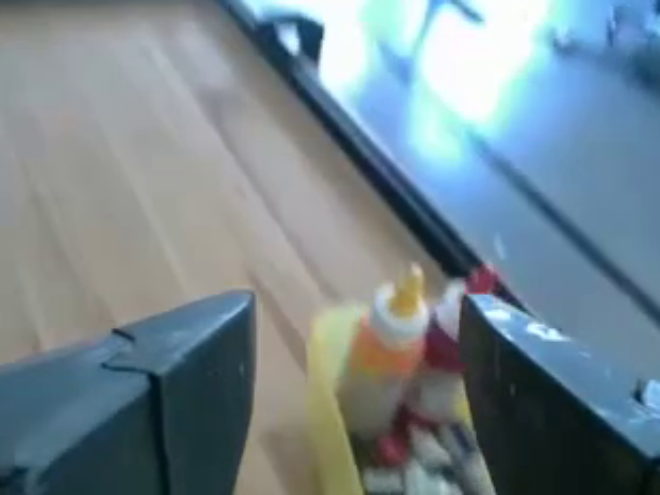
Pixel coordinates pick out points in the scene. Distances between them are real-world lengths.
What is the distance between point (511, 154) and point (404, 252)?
1.93 meters

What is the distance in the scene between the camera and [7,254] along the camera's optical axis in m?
0.43

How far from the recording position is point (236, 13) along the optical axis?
0.73m

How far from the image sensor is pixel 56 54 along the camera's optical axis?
606 mm

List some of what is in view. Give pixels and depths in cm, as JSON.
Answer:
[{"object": "bottles", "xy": [400, 329], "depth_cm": 32.9}]

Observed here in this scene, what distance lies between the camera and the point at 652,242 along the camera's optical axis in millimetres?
2157

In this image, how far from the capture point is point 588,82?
113.53 inches

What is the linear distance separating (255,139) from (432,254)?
0.18 metres

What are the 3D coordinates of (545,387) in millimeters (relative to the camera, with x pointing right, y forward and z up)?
(24, 79, -15)

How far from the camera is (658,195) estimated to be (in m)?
2.36

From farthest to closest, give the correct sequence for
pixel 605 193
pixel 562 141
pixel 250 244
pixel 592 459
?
pixel 562 141
pixel 605 193
pixel 250 244
pixel 592 459

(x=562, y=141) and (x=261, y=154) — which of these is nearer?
(x=261, y=154)

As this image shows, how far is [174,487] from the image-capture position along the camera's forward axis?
0.213 ft

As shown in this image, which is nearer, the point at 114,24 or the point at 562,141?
the point at 114,24

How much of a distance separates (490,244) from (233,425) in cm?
192.5

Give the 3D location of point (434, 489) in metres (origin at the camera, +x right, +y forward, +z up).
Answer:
(0.052, 0.359, -0.121)

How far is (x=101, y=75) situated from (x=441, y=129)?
1.86 m

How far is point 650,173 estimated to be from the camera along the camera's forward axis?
2.46 meters
